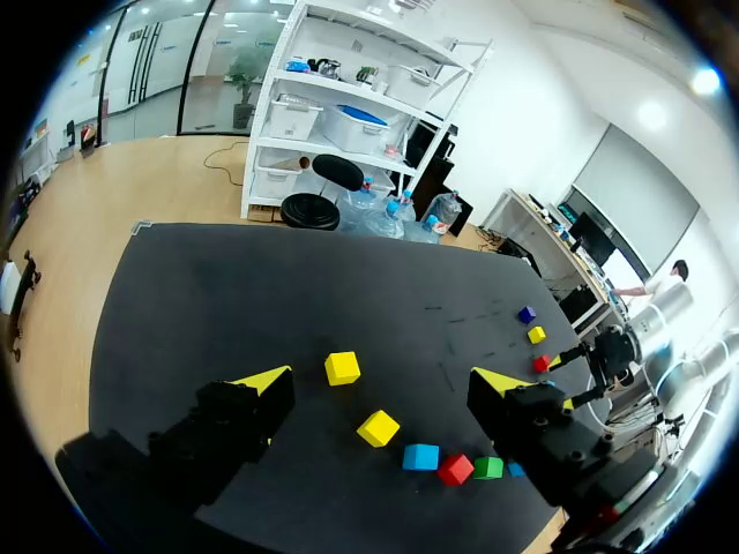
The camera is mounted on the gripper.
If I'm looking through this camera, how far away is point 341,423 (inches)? 9.3 inches
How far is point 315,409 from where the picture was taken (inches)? 9.3 inches
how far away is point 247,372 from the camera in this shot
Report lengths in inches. 9.0 inches
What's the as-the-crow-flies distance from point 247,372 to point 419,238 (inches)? 51.2 inches
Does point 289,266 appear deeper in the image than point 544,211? No
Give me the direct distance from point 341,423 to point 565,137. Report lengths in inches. 142.3 inches
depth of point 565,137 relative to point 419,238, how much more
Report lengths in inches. 23.6 inches
